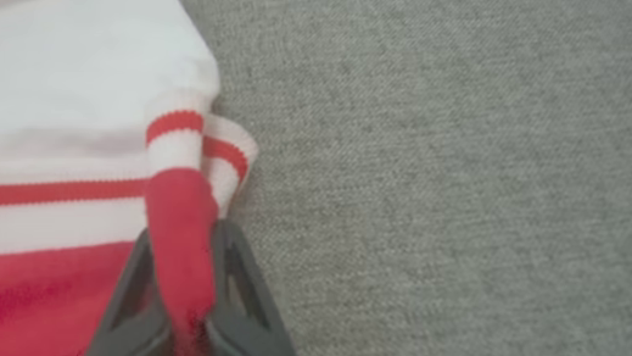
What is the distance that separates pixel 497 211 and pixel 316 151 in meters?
0.04

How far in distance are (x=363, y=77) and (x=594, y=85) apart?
0.159 feet

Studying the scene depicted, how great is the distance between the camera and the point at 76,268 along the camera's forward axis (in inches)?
3.90

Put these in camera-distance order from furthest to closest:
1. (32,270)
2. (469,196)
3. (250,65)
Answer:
(250,65)
(469,196)
(32,270)

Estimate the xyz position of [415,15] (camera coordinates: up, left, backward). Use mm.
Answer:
(40, -24, -156)

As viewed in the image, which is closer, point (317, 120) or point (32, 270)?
point (32, 270)

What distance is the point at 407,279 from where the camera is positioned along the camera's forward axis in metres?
0.11

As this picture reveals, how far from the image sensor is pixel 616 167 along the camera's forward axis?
0.13 meters

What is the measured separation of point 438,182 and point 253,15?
0.216ft

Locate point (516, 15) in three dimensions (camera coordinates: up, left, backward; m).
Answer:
(0.039, -0.047, -0.156)

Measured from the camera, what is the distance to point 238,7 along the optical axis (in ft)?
0.51

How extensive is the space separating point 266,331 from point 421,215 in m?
0.05

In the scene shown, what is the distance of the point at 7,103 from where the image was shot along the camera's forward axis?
0.403 ft

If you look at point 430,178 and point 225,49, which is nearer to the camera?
point 430,178

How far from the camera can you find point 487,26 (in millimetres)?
153

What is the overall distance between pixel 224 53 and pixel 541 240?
0.08m

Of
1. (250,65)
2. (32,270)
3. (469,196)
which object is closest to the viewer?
(32,270)

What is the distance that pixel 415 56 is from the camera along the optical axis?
0.14 m

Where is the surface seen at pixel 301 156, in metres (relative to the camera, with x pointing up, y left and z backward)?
(0.004, 0.003, -0.124)

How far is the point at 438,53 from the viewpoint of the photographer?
0.15 metres

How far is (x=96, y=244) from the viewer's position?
0.10m
